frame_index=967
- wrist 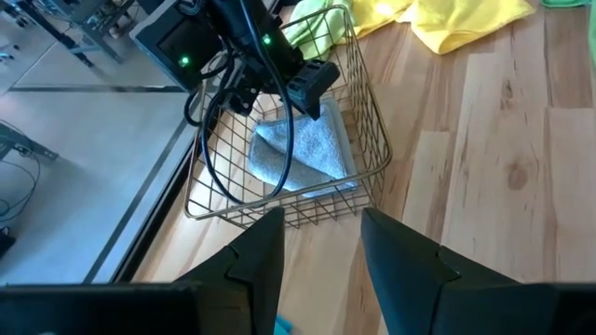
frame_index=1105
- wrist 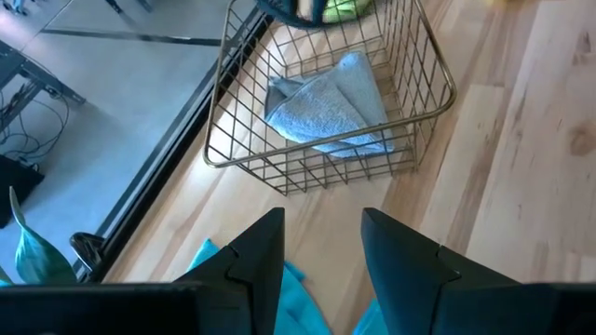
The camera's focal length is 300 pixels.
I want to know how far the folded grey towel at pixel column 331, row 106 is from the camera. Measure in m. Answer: ~0.345 m
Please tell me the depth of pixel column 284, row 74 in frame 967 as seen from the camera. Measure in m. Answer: ~0.323 m
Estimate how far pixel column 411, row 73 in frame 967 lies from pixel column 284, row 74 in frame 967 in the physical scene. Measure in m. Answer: ~0.244 m
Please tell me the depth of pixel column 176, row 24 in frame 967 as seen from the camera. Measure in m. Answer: ~0.268 m
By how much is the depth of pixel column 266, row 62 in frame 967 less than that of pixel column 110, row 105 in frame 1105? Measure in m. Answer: 2.189 m
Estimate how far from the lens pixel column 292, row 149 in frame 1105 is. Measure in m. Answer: ~0.276 m
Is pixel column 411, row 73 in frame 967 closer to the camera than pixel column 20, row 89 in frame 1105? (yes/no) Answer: Yes
